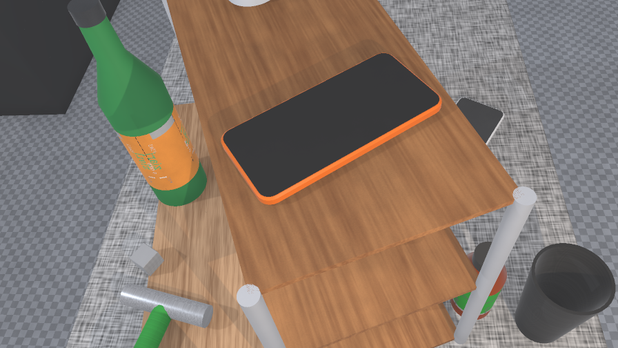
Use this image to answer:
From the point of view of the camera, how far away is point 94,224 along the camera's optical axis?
1.426 m

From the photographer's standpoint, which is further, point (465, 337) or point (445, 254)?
point (465, 337)

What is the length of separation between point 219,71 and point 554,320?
15.09 inches

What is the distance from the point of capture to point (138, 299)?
57.9cm

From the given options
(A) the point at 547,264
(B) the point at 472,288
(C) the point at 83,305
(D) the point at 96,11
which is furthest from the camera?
(C) the point at 83,305

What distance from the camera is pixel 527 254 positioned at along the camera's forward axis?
0.591 metres

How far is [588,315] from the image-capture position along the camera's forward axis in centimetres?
43.1

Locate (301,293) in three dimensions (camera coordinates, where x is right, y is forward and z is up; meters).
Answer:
(-0.006, 0.436, -0.106)

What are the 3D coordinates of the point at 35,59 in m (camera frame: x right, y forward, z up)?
(-0.874, 1.560, 0.367)

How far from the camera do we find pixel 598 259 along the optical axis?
45.9 cm

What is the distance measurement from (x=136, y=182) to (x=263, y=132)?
16.79 inches

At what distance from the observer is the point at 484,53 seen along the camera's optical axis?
0.806 m

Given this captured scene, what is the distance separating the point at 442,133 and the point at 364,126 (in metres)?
0.056

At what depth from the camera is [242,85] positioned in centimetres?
40.1

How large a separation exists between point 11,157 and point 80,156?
24.5cm

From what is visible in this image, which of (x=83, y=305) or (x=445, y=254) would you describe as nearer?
(x=445, y=254)

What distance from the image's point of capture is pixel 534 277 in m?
0.455

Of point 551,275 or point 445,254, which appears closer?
point 445,254

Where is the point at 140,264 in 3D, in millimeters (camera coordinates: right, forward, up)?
(-209, 605, -113)

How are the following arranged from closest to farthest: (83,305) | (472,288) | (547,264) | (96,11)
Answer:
(472,288) < (96,11) < (547,264) < (83,305)

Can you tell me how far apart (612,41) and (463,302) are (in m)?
1.540

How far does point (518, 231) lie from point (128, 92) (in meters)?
0.407

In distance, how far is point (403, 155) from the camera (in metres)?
0.342
